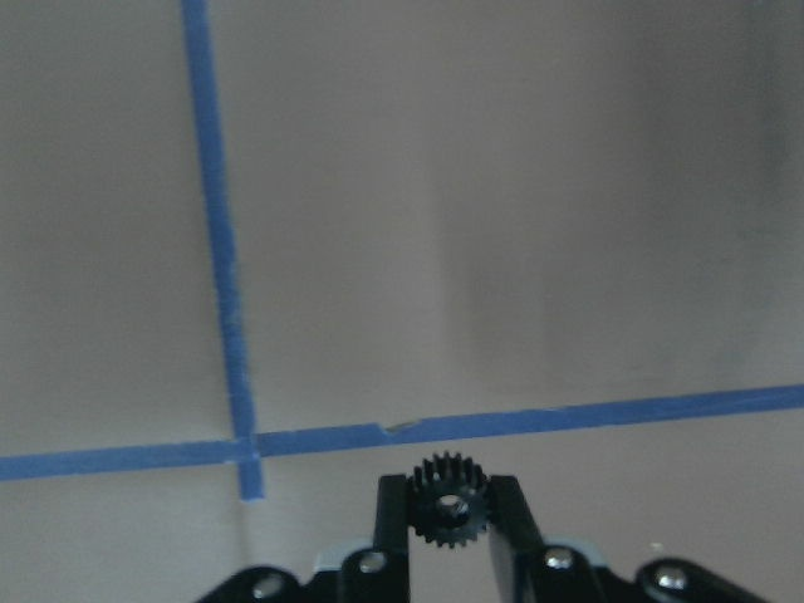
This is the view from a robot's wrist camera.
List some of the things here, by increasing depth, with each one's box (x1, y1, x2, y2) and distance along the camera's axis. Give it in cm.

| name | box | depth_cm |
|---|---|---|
| blue tape | [182, 0, 263, 500] | 20.8 |
| blue tape | [258, 386, 804, 457] | 22.0 |
| blue tape | [0, 441, 250, 481] | 22.1 |

